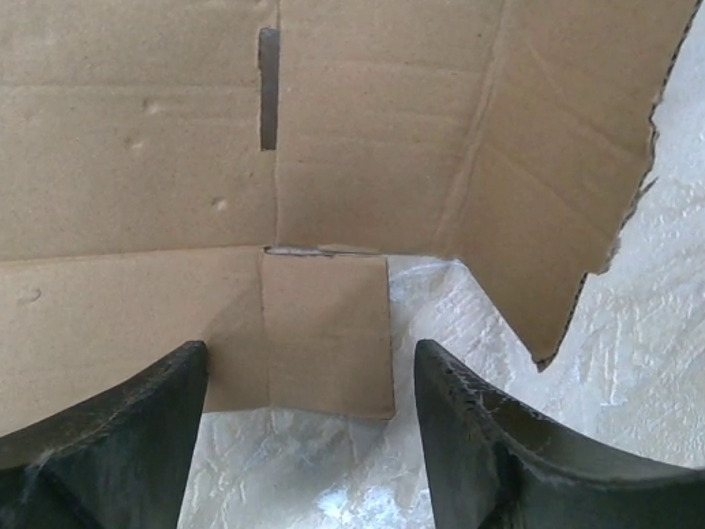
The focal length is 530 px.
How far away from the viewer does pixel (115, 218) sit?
Approximately 14.4 centimeters.
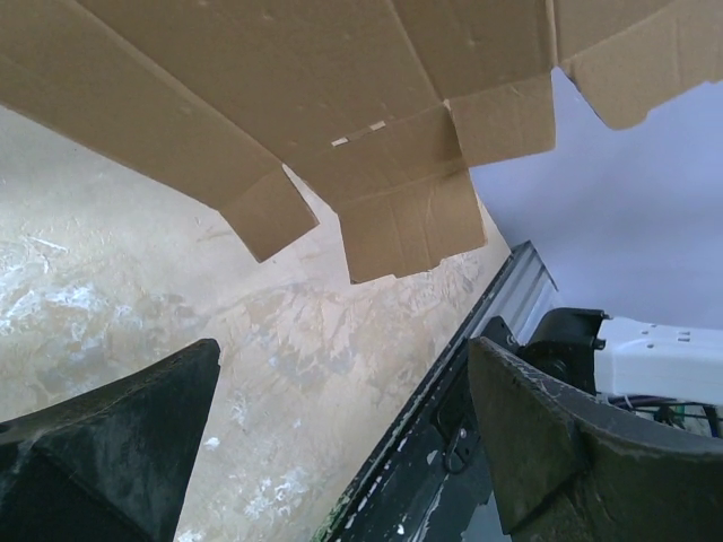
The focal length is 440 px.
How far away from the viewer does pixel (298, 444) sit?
Approximately 35.1 centimeters.
